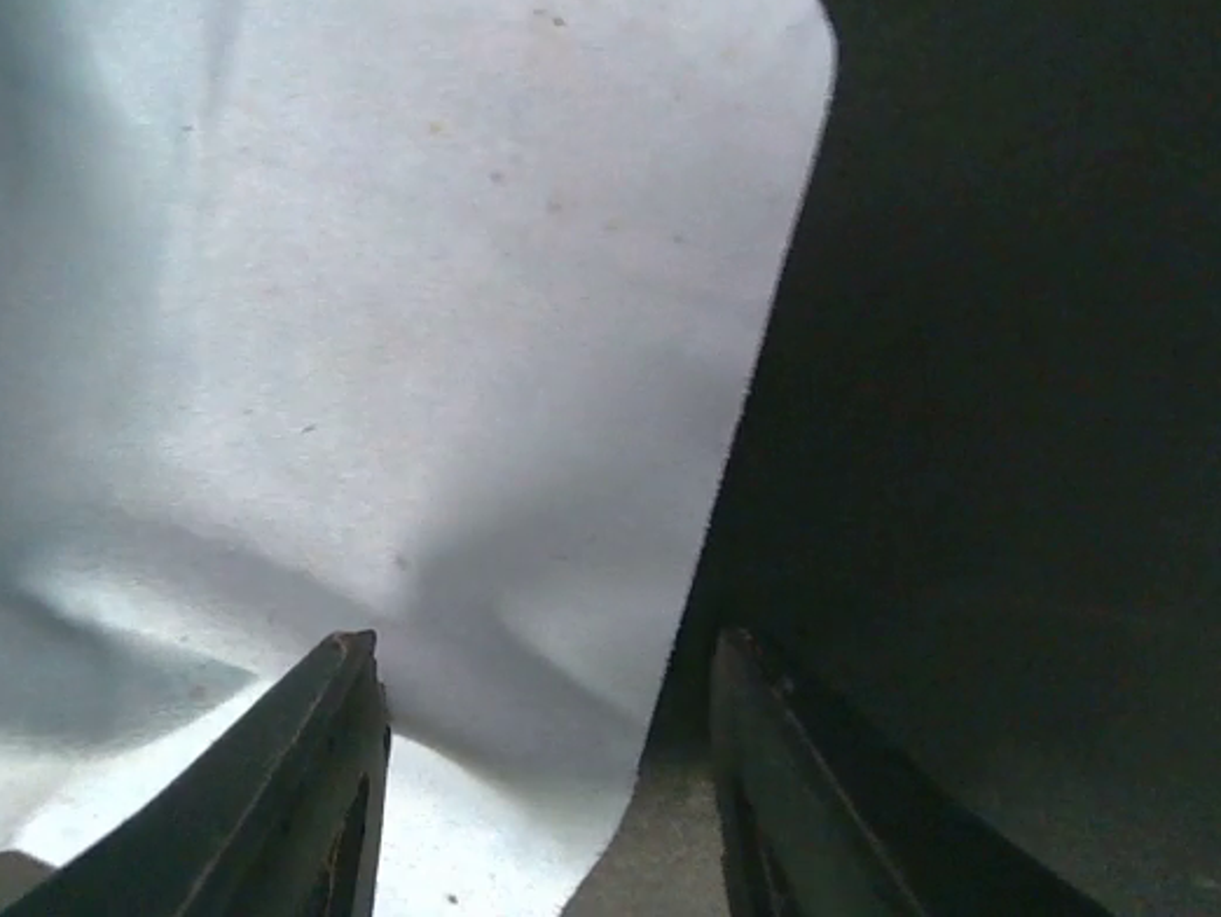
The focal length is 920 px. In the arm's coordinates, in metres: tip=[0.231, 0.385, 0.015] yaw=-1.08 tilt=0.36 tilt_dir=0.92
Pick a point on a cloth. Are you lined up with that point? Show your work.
Cloth: pixel (286, 251)
Going straight down, the gripper lands at: (558, 651)
Offset right in the picture ≈ -0.030 m
Offset up in the picture ≈ 0.044 m
Picture right, in the arm's axes = (cos(yaw), sin(yaw)) = (cos(-1.08), sin(-1.08)) = (0.471, -0.882)
Picture up, in the arm's axes = (-sin(yaw), cos(yaw)) = (0.882, 0.471)
Move = offset right × picture right + offset up × picture up = -0.030 × (0.471, -0.882) + 0.044 × (0.882, 0.471) = (0.025, 0.047) m
New position = tip + move = (0.231, 0.385) + (0.025, 0.047) = (0.256, 0.432) m
Distance to move = √(0.025² + 0.047²) = 0.053 m
Lined up (within 0.02 m)? 0.053 ≥ 0.02, so no
